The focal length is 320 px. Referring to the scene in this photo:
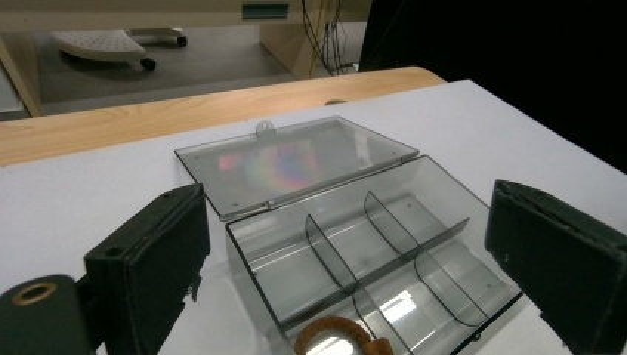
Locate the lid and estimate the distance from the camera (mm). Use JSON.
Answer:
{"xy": [295, 159], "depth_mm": 289}

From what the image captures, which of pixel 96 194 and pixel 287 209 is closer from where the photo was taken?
pixel 287 209

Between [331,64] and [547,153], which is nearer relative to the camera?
[547,153]

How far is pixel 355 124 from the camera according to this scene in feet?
1.13

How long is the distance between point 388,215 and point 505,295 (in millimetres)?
104

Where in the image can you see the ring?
(337,336)

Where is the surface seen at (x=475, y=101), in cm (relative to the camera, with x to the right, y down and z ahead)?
(24.3, -11.5, 48.0)

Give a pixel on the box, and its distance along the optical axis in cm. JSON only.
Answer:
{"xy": [383, 244], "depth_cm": 25.1}

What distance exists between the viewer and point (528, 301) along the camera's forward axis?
23.9 cm

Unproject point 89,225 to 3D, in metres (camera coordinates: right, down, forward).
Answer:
(-0.157, 0.033, 0.222)

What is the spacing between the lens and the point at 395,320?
20.8 centimetres

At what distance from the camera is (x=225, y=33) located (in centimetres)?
212.9

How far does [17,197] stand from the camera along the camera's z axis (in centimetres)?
22.9

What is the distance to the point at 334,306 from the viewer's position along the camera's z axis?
0.662 ft

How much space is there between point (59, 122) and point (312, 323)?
0.32m

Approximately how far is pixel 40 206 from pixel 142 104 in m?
0.18

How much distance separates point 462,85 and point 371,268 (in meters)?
0.41

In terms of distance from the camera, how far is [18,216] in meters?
0.22

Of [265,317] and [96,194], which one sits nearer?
[265,317]

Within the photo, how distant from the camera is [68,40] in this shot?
1.48 meters
